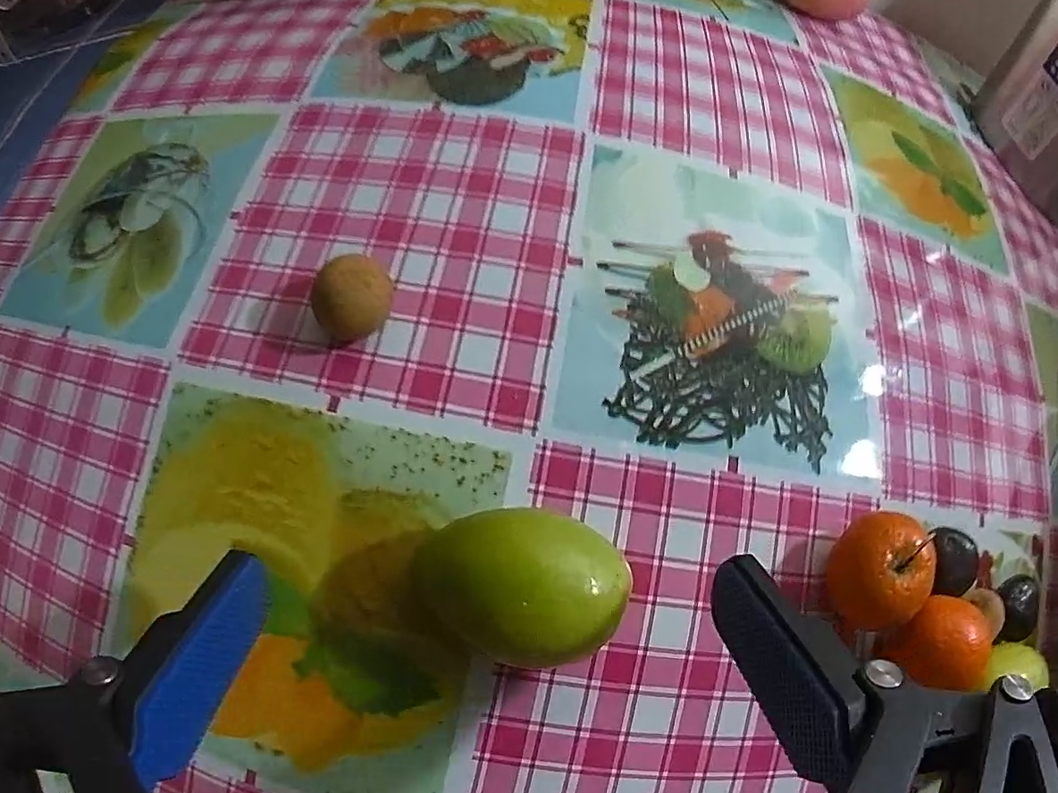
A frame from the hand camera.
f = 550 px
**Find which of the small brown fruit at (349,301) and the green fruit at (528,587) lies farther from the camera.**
The small brown fruit is deeper.

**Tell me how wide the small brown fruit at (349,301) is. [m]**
I'd estimate 0.024 m.

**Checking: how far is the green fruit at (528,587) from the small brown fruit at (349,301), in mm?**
That's roughly 91 mm.

